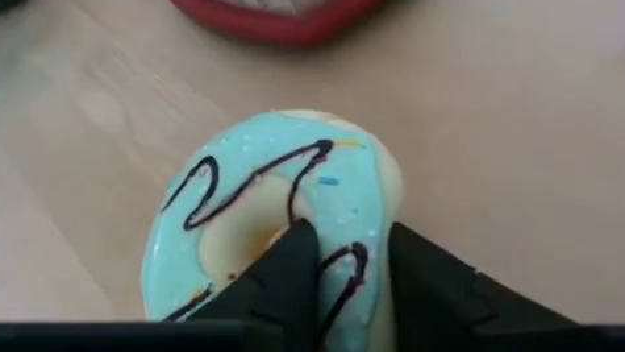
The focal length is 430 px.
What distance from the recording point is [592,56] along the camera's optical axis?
156mm

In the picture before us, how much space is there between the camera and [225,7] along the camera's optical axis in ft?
0.628

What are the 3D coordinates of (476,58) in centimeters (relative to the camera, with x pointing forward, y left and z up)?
(17.1, -6.6, 4.7)

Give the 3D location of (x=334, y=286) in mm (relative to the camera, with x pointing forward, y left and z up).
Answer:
(92, -5, -24)

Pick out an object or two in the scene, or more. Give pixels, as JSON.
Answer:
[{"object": "donut", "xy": [274, 232]}]

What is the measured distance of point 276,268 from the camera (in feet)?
0.249

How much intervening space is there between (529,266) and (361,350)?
0.072 metres

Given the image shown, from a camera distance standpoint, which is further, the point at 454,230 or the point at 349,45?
the point at 349,45

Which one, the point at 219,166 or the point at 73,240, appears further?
the point at 73,240

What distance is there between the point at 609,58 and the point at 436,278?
13.3 centimetres

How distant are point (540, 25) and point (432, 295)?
14.5cm

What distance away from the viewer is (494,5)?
0.180 m

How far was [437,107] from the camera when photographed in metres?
0.167

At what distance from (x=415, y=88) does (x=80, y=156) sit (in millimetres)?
173

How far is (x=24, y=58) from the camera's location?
0.286 meters

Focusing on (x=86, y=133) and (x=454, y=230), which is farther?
(x=86, y=133)

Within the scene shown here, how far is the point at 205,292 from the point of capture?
0.349 feet

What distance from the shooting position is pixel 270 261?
0.257 feet
